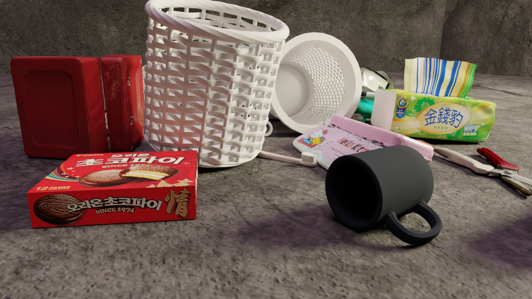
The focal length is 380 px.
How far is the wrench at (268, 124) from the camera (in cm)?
72.3
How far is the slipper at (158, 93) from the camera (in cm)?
81.8
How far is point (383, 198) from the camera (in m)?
0.33
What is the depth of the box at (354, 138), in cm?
59.0
